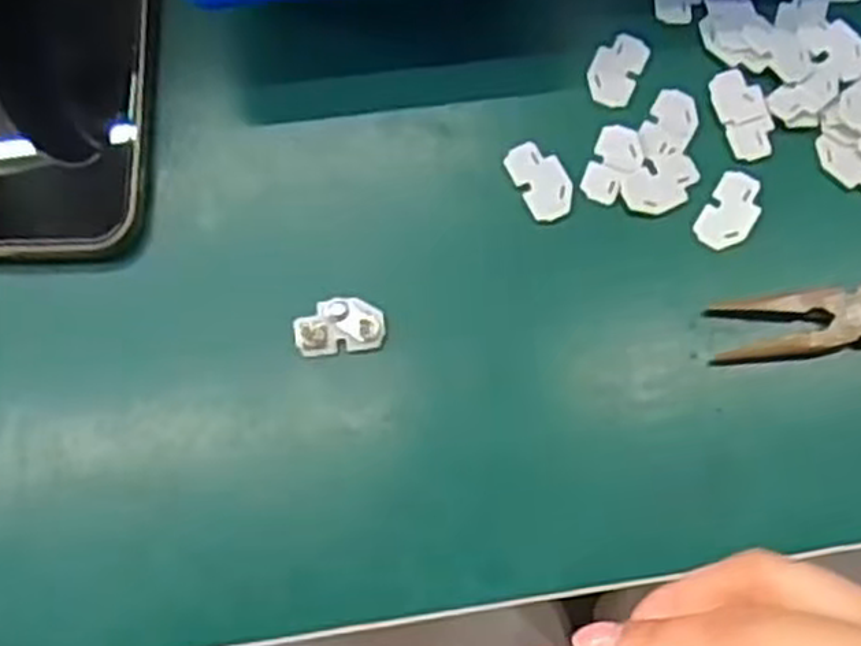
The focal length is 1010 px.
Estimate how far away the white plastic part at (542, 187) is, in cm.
32.0
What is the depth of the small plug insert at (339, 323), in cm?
30.3
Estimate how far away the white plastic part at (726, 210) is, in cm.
31.9
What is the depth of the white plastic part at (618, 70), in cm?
33.3
